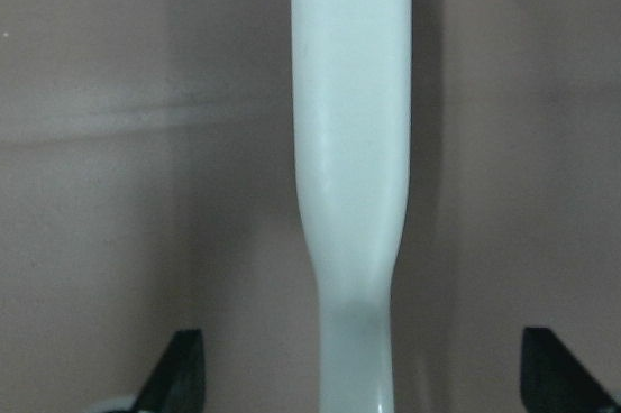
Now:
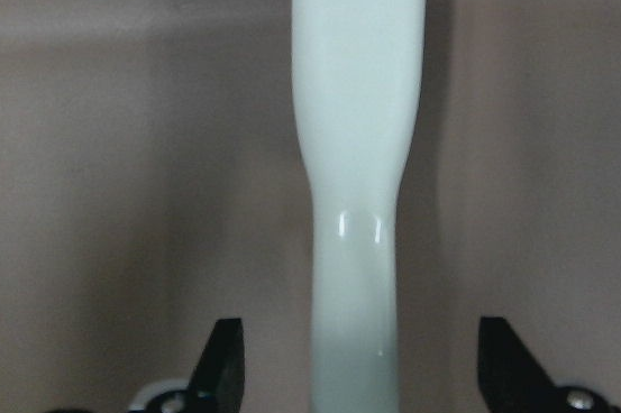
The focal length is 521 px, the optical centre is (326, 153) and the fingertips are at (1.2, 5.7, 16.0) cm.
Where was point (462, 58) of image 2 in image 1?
[451, 132]
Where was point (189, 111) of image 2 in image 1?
[206, 187]
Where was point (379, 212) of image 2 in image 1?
[375, 297]
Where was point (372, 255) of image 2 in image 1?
[370, 335]
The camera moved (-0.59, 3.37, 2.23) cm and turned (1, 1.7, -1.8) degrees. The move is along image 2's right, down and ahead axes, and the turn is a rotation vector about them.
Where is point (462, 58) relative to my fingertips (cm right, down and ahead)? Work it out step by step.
Match in image 1: (451, 132)
Lens distortion: small
Corrected for the turn = (451, 132) rotated by (-1, -1.7, 1.8) degrees = (435, 145)
Shift in y = 145 − 58 = 87 px
Pixels from centre = 145 − 153 = -8 px
Depth = (focal length × move down − pixels from centre × move ahead) ÷ shift = (521 × 3.37 − (-8) × 2.23) ÷ 87 = (1755.77 − (-17.84)) ÷ 87 = 1773.61 ÷ 87 = 20.4 cm
Right of the camera = (x − centre x) × depth ÷ focal length = (462 − 326) × 20.4 ÷ 521 = 5.3 cm
Down from the camera = (y − centre y) × depth ÷ focal length = (58 − 153) × 20.4 ÷ 521 = -3.7 cm
Offset = (right, down, depth) − fingertips = (5.3, -3.7, 20.4) − (1.2, 5.7, 16.0) = (4.1, -9.4, 4.4) cm
Between the fingers? no
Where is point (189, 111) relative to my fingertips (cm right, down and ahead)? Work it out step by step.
Match in image 1: (206, 187)
Lens distortion: small
Corrected for the turn = (206, 187) rotated by (-1, -1.7, 1.8) degrees = (188, 192)
Shift in y = 192 − 111 = 81 px
Pixels from centre = 192 − 153 = 39 px
Depth = (focal length × move down − pixels from centre × move ahead) ÷ shift = (521 × 3.37 − 39 × 2.23) ÷ 81 = (1755.77 − 86.97) ÷ 81 = 1668.8 ÷ 81 = 20.6 cm
Right of the camera = (x − centre x) × depth ÷ focal length = (189 − 326) × 20.6 ÷ 521 = -5.4 cm
Down from the camera = (y − centre y) × depth ÷ focal length = (111 − 153) × 20.6 ÷ 521 = -1.7 cm
Offset = (right, down, depth) − fingertips = (-5.4, -1.7, 20.6) − (1.2, 5.7, 16.0) = (-6.6, -7.4, 4.6) cm
Between the fingers? no
